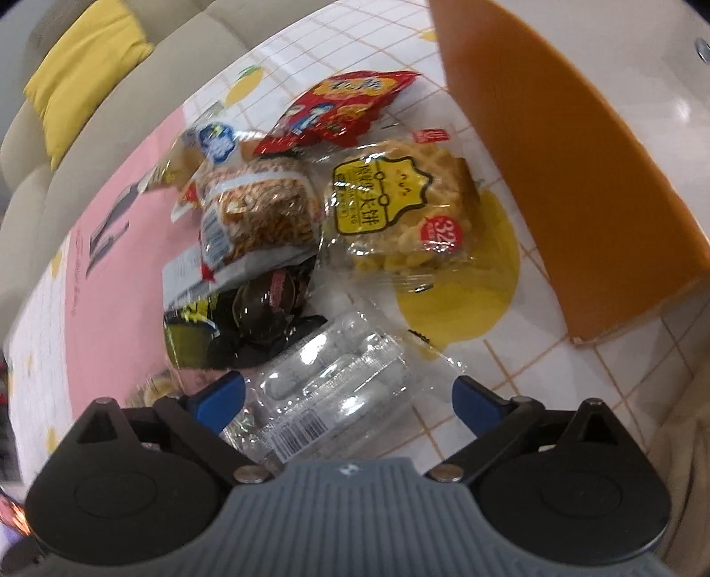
Along the viewing direction, how far away is the point at 414,121? Give it in metres. Answer in a sentence. In this image, the depth of the point at 414,121 is roughly 0.215 meters.
Does the red packet lie farther from the camera than the point at 570,83? Yes or no? It may not be in the frame, in which case answer "not visible". yes
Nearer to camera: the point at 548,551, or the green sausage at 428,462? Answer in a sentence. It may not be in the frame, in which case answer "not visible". not visible
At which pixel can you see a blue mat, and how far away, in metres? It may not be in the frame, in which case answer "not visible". not visible
Checking: how far is the point at 431,135 from my camera right now? Give it in metres. Answer in a sentence. The point at 431,135 appears at a camera distance of 0.177 meters.
Taking the orange box at 554,155 as the closer one, how much farther is the point at 289,43? Give it in metres. Answer in a sentence. It may not be in the frame, in which case answer "not visible". With the orange box at 554,155 set to zero depth, the point at 289,43 sits at 0.225 meters.
